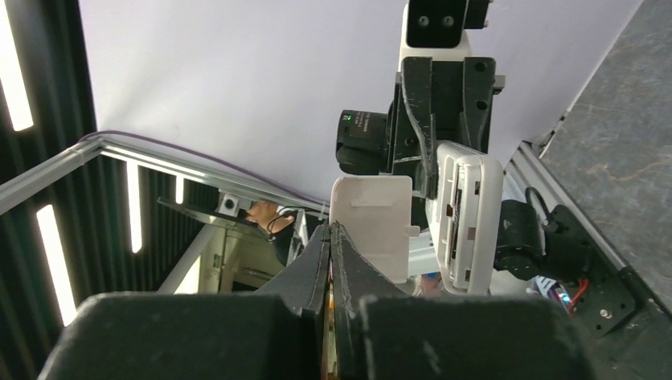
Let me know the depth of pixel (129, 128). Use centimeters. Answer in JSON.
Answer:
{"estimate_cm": 80.6}
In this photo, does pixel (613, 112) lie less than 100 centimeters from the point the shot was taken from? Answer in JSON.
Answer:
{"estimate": true}
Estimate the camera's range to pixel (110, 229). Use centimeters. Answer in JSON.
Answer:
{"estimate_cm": 305.3}
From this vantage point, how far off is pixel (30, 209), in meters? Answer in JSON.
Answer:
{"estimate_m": 2.238}
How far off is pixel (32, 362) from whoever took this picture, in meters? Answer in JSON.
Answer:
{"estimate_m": 2.571}
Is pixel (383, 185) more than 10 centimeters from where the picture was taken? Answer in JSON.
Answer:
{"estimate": true}
